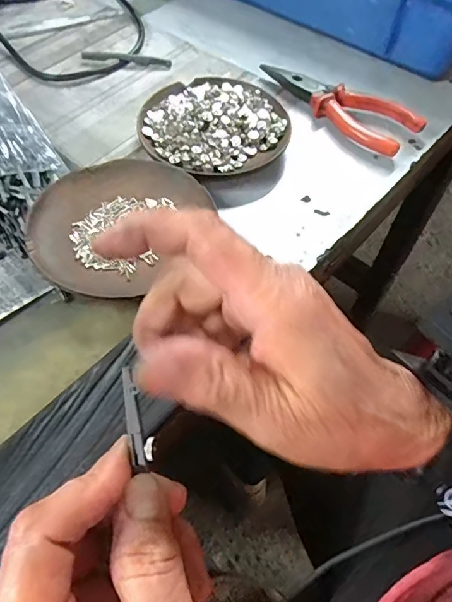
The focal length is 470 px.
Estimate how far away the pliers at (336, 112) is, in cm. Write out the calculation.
Edges: (261, 64), (417, 132)
Real size across the view ≈ 14.1 cm
Apparent size = sqrt((417 - 261)^2 + (132 - 64)^2) = 170 px
Depth = focal length * real size / apparent size = 470 * 14.1 / 170 = 39.0 cm
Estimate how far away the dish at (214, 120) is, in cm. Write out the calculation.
Edges: (137, 126), (291, 126)
Real size across the view ≈ 11.8 cm
Apparent size = 291 - 137 = 154 px
Depth = focal length * real size / apparent size = 470 * 11.8 / 154 = 36.0 cm
